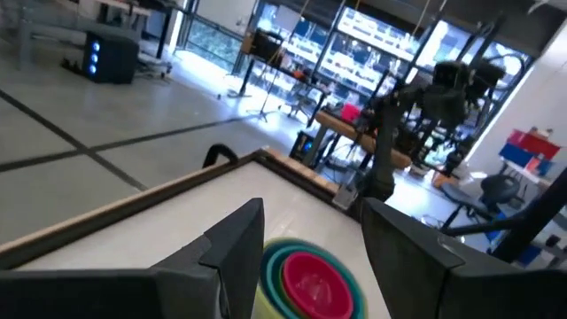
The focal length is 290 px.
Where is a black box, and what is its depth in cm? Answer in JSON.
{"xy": [111, 50], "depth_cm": 335.4}
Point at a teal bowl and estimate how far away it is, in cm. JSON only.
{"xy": [302, 246], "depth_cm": 51.5}
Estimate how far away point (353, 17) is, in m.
4.514
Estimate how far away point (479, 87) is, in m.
0.585
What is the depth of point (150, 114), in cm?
331.8
